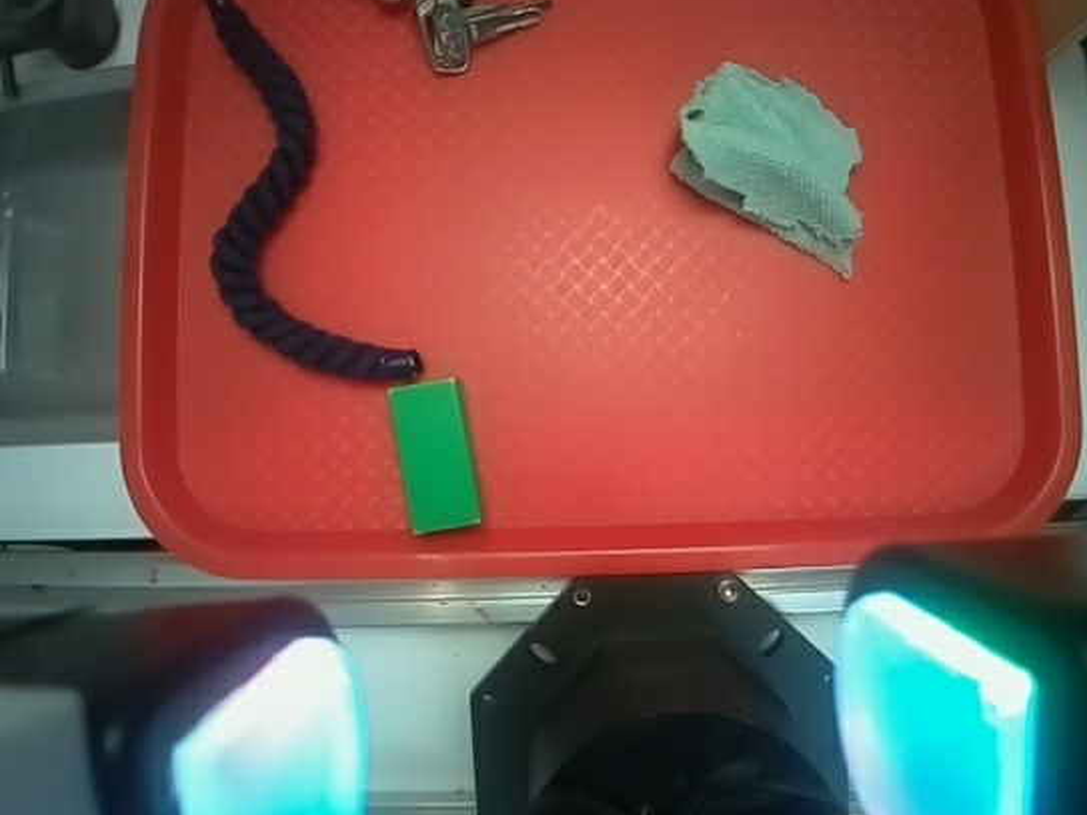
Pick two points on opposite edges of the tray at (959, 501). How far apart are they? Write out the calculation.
True span ≈ 41.2 cm
Edges: (127, 249), (1065, 249)
Span in the image = 1065 - 127 = 938 px
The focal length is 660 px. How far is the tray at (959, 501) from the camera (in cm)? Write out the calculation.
Depth = focal length · true span / span in the image = 660 · 41.2 / 938 = 29.0 cm
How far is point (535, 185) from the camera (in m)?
0.29
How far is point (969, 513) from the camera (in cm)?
28.4
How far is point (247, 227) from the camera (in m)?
0.28
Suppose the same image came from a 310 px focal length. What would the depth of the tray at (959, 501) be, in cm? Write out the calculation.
Depth = focal length · true span / span in the image = 310 · 41.2 / 938 = 13.6 cm
